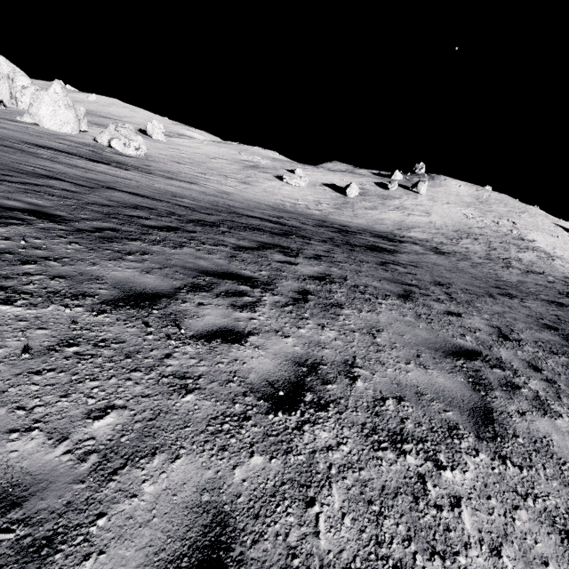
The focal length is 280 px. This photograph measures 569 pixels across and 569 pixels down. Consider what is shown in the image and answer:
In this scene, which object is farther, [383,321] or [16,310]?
[383,321]

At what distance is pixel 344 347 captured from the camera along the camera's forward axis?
3732 mm

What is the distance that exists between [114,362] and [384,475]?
7.61 feet

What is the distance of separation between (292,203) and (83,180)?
87.4 feet

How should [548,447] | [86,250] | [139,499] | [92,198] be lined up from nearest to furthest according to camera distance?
[139,499]
[548,447]
[86,250]
[92,198]

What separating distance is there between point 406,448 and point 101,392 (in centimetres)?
246

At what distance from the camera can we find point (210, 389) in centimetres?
242

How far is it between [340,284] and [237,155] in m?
50.8

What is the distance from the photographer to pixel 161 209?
9562 mm

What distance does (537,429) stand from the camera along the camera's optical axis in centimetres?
316

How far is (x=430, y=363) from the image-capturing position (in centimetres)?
397

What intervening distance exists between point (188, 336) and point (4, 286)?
1921mm

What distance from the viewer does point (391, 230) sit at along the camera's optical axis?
3256 cm

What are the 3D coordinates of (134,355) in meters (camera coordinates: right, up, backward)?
(-1.34, -0.63, -2.55)

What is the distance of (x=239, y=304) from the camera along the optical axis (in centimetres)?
407

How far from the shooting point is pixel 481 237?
3709cm

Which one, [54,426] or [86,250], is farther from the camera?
[86,250]

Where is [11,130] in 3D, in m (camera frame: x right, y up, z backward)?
(-22.55, 12.72, -23.47)

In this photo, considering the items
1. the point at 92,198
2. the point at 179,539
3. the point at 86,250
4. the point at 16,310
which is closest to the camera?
the point at 179,539

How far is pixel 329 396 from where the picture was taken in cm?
275

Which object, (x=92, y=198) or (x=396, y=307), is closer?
(x=396, y=307)

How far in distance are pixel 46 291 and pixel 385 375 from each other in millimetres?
3887

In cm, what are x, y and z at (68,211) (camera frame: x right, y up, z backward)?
(-470, 159, -618)
